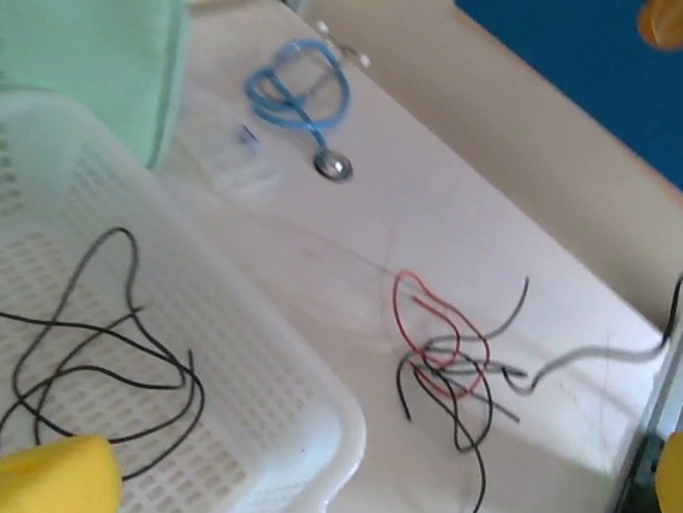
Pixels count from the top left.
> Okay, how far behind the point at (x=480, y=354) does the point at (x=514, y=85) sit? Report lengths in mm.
162
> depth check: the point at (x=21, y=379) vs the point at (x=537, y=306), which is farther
point at (x=537, y=306)
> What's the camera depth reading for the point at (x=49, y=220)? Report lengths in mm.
453
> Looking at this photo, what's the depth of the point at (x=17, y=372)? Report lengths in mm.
379
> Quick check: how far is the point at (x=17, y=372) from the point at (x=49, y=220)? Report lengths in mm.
130
